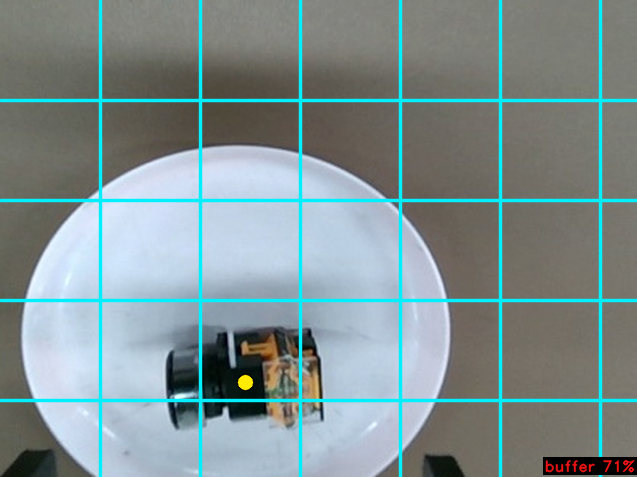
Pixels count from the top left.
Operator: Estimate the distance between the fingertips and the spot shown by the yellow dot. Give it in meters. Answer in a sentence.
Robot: Distance from the claw tips to the spot shown by the yellow dot is estimated at 0.100 m.
